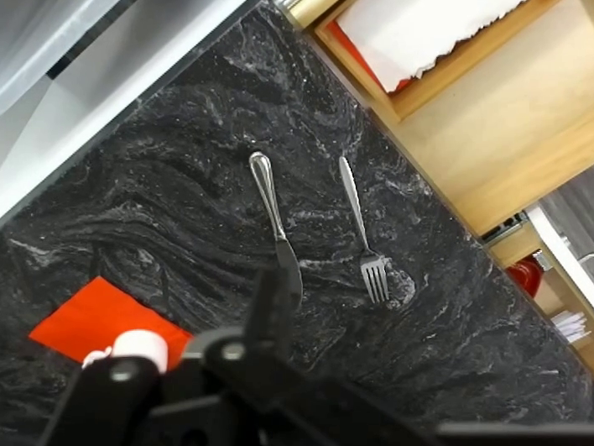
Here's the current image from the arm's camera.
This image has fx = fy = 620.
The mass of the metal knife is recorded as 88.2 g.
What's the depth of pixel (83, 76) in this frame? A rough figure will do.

About 104 cm from the camera.

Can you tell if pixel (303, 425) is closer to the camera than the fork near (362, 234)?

yes

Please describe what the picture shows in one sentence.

A dark marbled surface, viewed from above, holds a metal knife, a metal fork, a flat red item and a white cup-like object, with open wooden drawers to the right and a dark gripper in the foreground.

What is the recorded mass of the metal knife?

88.2 g

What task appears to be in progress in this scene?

Arranging or handling tableware

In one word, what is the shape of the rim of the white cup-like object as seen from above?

Round

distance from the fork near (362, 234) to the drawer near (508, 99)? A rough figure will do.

Close to 27 cm.

